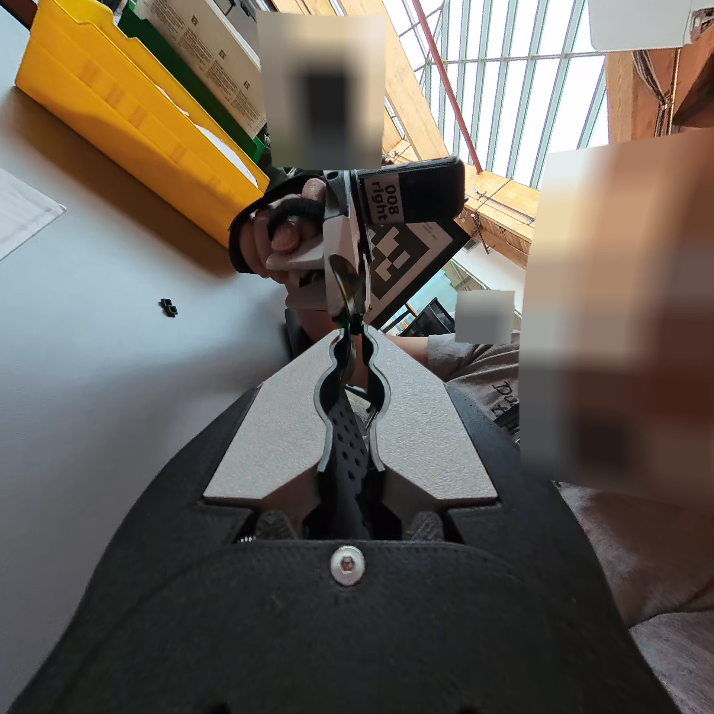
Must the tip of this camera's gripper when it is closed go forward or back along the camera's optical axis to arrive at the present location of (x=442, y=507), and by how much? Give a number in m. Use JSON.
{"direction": "back", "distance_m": 0.090}

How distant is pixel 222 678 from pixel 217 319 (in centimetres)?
32.7

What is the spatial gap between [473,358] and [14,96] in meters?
0.605

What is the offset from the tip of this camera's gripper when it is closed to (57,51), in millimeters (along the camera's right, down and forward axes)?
(-297, -289, 145)

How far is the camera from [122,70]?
317 millimetres

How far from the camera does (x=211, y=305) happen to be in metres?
0.334

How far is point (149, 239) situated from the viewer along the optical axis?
32.4 centimetres

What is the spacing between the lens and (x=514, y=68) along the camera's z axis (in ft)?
16.138

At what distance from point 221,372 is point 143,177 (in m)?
0.309

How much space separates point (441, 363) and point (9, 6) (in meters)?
0.841

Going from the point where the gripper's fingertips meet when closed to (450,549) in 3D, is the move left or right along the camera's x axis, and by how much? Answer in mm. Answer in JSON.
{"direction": "right", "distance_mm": 17}

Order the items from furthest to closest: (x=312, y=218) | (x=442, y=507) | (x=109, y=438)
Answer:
(x=312, y=218) → (x=109, y=438) → (x=442, y=507)

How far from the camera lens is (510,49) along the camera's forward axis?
4.831m

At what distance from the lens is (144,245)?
308mm

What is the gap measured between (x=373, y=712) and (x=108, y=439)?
0.188 meters

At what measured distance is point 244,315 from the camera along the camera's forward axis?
14.92 inches

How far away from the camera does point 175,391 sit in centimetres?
22.0

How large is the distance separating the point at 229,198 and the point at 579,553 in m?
0.508

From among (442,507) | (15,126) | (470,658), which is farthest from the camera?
(15,126)

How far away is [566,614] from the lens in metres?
0.046

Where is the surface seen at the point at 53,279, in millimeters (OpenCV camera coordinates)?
(-204, -52, 201)

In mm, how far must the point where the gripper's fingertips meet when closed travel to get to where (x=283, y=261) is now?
71

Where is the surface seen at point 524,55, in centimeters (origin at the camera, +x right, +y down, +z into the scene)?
(262.9, -472.9, 470.1)

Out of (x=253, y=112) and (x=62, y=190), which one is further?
(x=253, y=112)

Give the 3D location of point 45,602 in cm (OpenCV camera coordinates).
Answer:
(-11.6, 9.2, 11.2)

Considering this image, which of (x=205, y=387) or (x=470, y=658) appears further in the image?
(x=205, y=387)

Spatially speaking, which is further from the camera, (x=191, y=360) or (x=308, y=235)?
(x=191, y=360)
